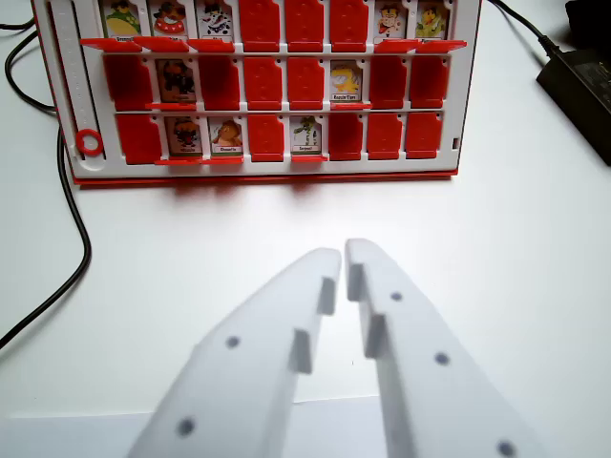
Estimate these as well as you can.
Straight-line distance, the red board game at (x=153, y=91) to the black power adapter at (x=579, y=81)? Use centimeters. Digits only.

37.5

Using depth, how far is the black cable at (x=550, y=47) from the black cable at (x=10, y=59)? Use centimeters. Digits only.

54.1

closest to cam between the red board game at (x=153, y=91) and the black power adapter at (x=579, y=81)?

red board game

